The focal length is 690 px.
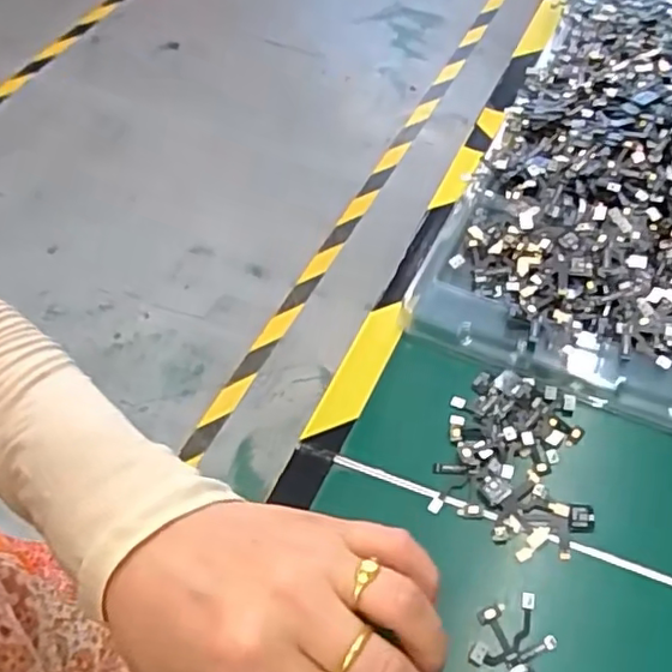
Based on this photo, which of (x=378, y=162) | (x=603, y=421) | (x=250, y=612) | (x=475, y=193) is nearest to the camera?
(x=250, y=612)

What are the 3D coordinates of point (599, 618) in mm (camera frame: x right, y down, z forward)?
(102, 109, 249)

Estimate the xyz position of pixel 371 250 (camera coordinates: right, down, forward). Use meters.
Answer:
(0.080, -0.173, 1.401)

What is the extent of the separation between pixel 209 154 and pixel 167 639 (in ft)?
5.17

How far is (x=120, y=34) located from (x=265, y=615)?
1.93 m

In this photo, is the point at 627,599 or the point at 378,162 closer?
the point at 627,599

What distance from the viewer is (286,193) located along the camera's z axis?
1611 mm

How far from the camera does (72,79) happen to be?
1857 millimetres

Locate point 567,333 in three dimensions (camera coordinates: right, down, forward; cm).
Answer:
(10.9, -0.2, 30.9)

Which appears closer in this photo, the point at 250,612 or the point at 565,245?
the point at 250,612

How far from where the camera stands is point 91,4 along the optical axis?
2.03 metres

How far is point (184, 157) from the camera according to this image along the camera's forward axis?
67.05 inches

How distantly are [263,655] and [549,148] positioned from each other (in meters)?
0.29

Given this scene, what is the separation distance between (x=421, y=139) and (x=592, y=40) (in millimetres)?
1217

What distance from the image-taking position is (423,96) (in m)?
1.70

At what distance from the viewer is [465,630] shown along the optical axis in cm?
25.4

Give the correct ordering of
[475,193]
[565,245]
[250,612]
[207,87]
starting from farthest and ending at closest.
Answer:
[207,87], [475,193], [565,245], [250,612]

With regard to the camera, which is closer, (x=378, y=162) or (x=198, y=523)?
(x=198, y=523)

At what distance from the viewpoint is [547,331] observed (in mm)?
309

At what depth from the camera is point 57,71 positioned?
1.87 meters

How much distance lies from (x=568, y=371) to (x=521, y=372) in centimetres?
2.2

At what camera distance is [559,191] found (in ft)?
1.13

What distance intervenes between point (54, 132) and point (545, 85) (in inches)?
62.53
